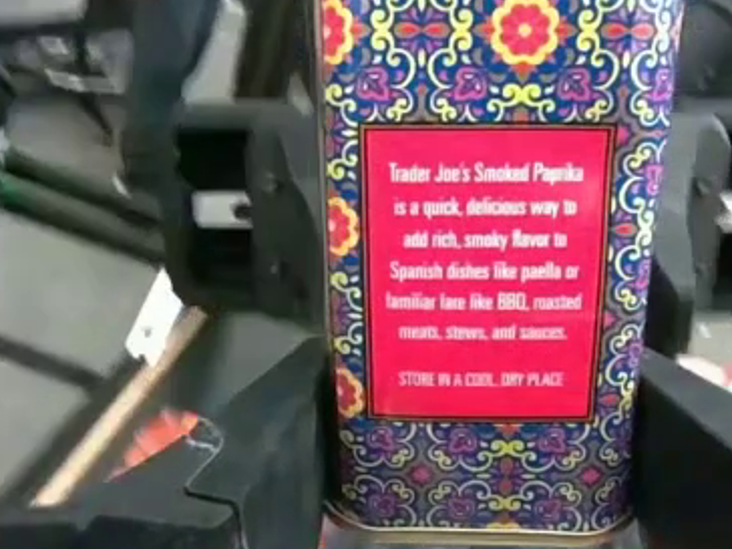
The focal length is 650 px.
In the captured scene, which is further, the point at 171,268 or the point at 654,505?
the point at 171,268

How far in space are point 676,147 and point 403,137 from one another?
120 millimetres

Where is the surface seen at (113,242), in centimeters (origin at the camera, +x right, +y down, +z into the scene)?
(-21.3, -2.8, 57.4)

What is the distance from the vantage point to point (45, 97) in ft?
9.03

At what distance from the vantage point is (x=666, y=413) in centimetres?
7.9

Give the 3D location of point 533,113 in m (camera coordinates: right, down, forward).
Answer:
(0.019, -0.018, 0.073)

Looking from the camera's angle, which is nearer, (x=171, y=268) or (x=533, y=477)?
(x=533, y=477)

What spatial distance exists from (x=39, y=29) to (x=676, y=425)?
10.562 ft

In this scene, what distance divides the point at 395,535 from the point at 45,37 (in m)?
3.24

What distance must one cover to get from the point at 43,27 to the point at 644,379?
3.21 m

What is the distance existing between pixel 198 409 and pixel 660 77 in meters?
0.43

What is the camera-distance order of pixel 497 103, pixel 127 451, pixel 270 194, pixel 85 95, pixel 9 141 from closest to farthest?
pixel 497 103 < pixel 270 194 < pixel 127 451 < pixel 9 141 < pixel 85 95

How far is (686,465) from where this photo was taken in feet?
0.25

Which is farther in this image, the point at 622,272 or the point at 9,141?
the point at 9,141

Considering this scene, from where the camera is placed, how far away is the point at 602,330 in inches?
3.14

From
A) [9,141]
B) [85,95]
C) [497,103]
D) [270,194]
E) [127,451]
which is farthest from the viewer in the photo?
[85,95]

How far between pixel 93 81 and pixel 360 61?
3.06 m

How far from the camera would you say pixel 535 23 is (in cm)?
7.0

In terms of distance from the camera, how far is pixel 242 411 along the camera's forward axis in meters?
0.08

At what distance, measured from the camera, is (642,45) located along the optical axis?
0.07 m

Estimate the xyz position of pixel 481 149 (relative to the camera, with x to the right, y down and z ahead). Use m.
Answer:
(0.014, -0.015, 0.075)

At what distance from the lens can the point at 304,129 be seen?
178 mm

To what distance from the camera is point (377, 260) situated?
80mm
